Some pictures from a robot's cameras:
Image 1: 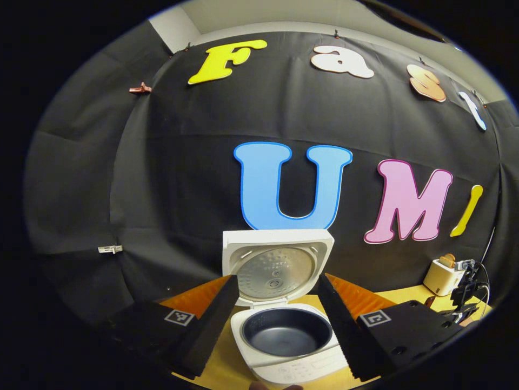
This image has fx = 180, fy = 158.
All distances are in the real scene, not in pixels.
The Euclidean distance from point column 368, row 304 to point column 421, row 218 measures 0.57 metres.
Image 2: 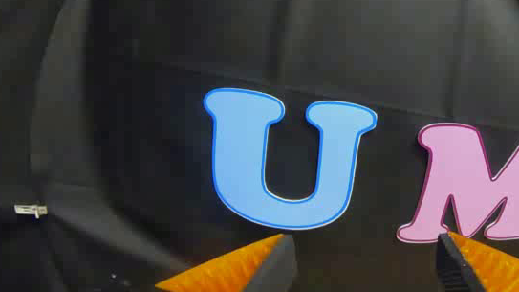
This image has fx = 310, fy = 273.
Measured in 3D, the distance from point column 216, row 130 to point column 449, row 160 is 0.46 metres.
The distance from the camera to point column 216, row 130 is 0.61 metres.
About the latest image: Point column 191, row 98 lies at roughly 0.61 metres from the camera.
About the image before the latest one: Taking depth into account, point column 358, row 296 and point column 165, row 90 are 0.87 metres apart.
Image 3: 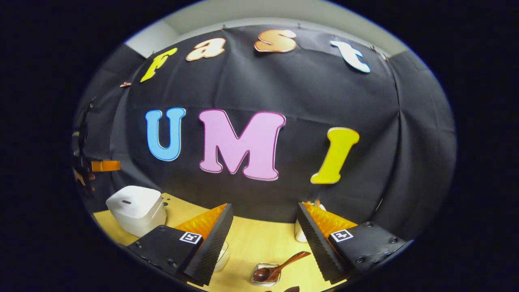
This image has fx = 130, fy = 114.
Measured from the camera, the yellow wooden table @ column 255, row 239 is 0.46 metres away.
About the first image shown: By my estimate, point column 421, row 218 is 0.38 metres from the camera.
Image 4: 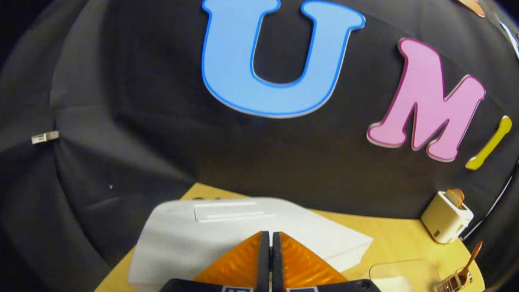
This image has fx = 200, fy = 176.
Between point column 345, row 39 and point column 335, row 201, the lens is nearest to point column 345, row 39.
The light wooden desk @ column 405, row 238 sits 0.44 metres from the camera.
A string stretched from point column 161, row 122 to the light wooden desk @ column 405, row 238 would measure 0.85 metres.
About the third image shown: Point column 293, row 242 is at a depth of 0.43 metres.
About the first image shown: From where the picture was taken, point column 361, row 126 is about 0.41 metres away.
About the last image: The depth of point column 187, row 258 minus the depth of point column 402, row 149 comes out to -0.26 metres.
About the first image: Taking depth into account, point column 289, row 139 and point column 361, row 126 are 0.22 metres apart.
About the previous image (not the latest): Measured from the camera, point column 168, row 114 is 0.50 metres away.
